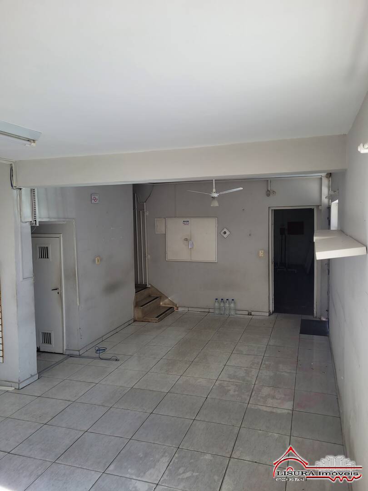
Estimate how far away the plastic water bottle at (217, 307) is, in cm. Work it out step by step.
Opposite edges: (216, 298), (216, 314)
Physical span ≈ 32.7 cm
Apparent span = 314 - 298 = 16 px
Focal length ≈ 370 px
Distance = focal length × physical span / apparent span = 370 × 32.7 / 16 = 756.2 cm
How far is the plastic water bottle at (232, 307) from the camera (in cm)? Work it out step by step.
Opposite edges: (232, 298), (232, 315)
Physical span ≈ 34.0 cm
Apparent span = 315 - 298 = 17 px
Distance = focal length × physical span / apparent span = 370 × 34.0 / 17 = 740.0 cm
